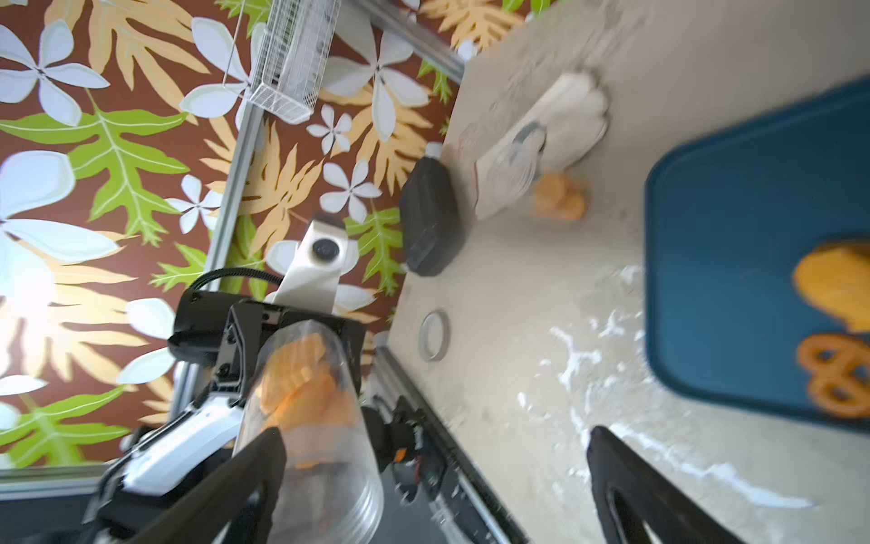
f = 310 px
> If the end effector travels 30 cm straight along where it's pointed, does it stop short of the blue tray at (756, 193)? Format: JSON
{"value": false}
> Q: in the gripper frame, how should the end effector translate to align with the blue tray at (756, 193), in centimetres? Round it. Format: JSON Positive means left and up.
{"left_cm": -26, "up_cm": 3}
